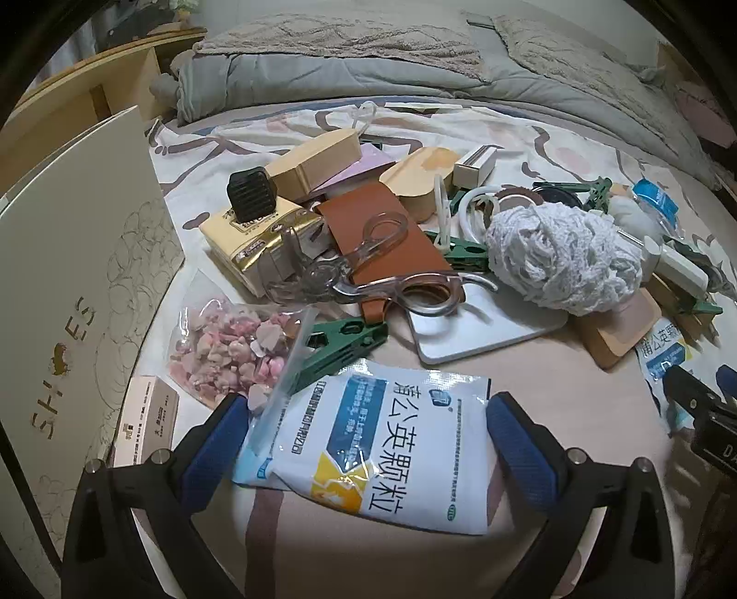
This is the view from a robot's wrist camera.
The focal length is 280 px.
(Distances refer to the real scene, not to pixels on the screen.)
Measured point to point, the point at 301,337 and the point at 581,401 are 12.7 cm apart.
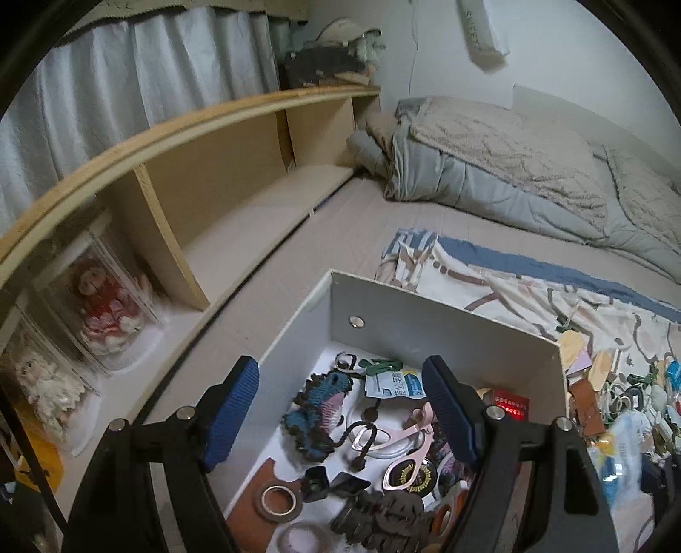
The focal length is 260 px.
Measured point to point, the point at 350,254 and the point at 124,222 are 41.5 cm apart.
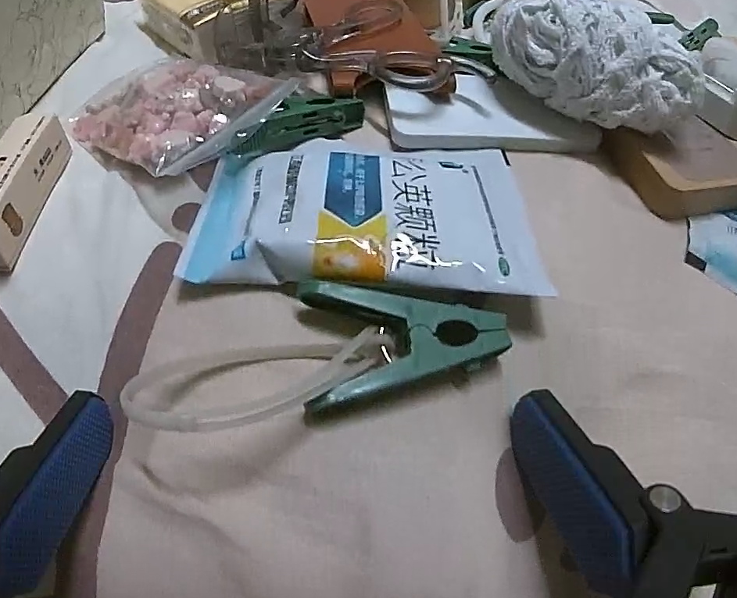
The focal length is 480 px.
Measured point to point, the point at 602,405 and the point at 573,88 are 10.3 cm apart.
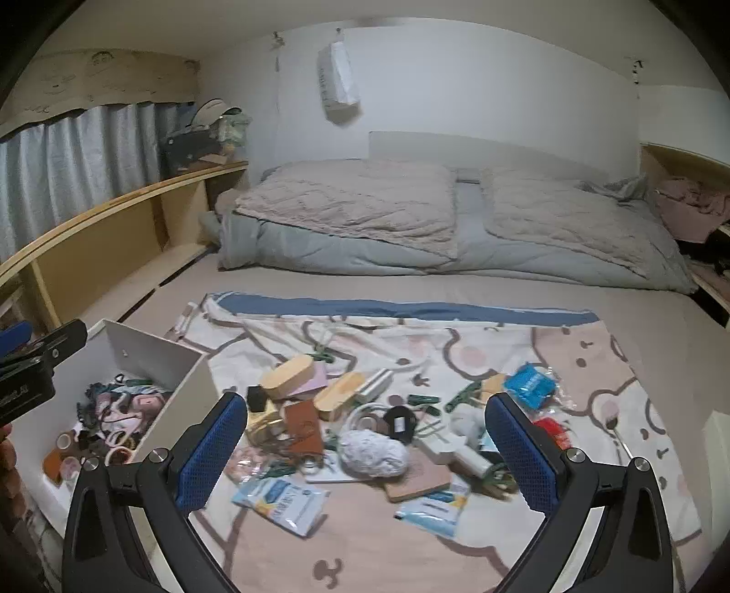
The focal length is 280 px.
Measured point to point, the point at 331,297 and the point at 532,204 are 69.2 cm apart.
